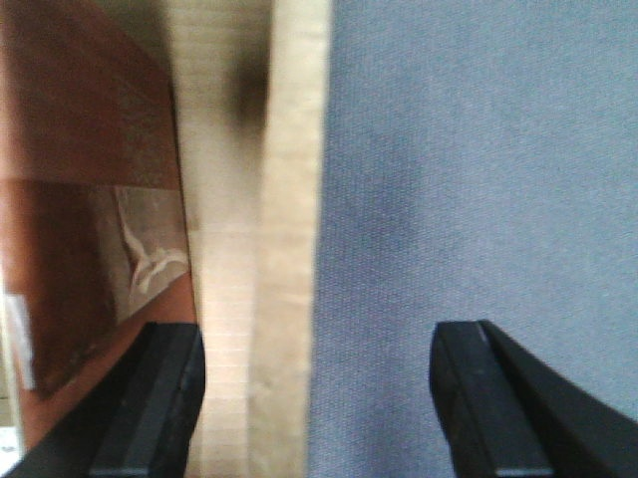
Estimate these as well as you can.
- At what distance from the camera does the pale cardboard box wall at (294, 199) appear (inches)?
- The pale cardboard box wall at (294, 199) sits about 2.7 inches away.
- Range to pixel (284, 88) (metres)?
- Roughly 0.068 metres.
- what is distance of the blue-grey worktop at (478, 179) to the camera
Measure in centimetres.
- That's 27.3 centimetres.
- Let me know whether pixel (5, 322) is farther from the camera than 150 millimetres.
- nope
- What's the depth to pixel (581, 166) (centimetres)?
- The depth is 27.4 centimetres.
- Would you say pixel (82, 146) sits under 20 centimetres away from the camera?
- yep
